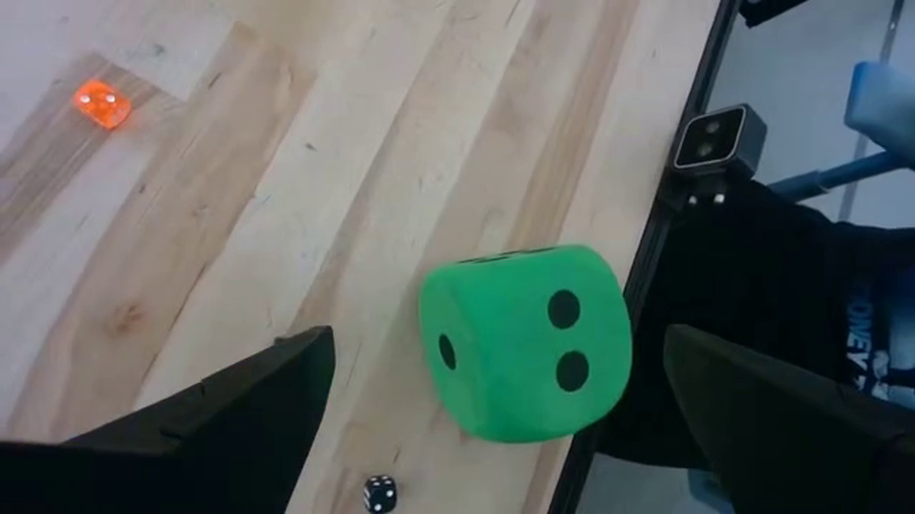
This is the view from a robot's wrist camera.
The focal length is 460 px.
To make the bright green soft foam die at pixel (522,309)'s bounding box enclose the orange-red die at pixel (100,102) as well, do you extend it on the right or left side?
left
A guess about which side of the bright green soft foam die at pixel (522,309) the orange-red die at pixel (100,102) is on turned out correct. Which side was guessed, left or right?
left
